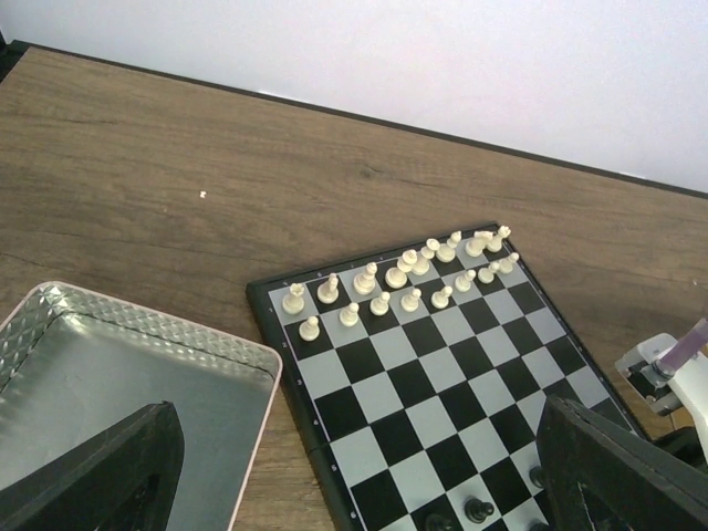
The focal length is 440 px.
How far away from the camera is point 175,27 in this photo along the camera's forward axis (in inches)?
18.53

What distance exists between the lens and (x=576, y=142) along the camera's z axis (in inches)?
23.92

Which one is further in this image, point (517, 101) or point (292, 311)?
point (517, 101)

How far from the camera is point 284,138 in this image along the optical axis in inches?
19.14

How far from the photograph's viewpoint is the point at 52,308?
0.307 metres

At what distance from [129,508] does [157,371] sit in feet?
0.867

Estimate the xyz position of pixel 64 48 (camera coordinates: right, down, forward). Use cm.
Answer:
(-33.7, -25.4, 49.1)

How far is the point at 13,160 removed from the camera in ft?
1.254

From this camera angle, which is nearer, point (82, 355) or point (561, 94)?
point (82, 355)

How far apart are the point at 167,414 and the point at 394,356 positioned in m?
0.278

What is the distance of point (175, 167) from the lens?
0.424m

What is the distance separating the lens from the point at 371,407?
0.328 metres

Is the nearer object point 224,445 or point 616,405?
point 224,445

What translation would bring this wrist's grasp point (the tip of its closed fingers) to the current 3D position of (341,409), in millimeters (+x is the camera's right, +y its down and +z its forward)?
(-13, 69, 226)

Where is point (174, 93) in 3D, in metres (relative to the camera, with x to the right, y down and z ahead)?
(-0.206, -0.196, 0.480)

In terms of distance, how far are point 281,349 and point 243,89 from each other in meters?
0.357

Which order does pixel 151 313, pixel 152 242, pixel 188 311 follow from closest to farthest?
pixel 151 313 < pixel 188 311 < pixel 152 242

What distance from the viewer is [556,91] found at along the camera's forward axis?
54.1 cm

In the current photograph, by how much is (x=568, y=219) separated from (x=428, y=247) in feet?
0.845

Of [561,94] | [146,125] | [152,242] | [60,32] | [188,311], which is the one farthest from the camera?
[561,94]

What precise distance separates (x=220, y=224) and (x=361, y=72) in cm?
26.1

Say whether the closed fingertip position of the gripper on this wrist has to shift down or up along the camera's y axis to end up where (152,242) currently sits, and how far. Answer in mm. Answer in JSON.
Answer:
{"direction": "up", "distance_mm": 58}

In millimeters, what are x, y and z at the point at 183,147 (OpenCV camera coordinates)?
(-180, -124, 441)

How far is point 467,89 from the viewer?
538 millimetres

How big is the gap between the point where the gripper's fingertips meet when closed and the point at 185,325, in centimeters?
23.4

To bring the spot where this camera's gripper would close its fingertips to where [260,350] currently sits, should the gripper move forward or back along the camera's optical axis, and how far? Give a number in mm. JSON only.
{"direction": "forward", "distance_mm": 207}

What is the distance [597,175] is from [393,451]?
540 millimetres
